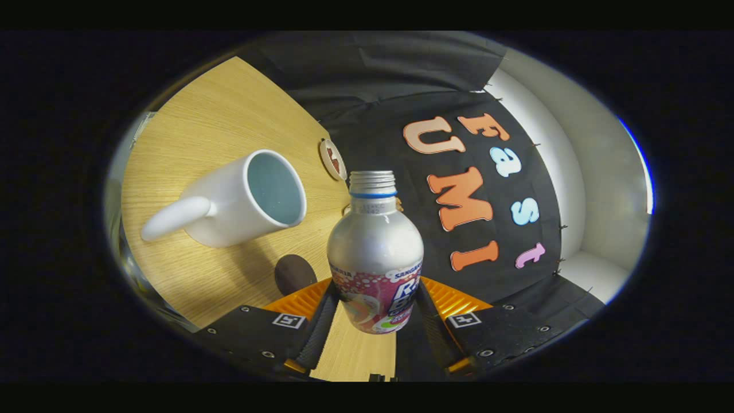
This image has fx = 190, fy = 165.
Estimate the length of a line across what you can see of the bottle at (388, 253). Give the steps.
True size ≈ 6.2 cm
Opposite edges: (327, 245), (423, 258)
Apparent size = √((423 − 327)² + (258 − 245)²) = 97 px
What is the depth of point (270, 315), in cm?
6.8
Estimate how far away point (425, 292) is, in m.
0.114
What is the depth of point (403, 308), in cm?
12.3
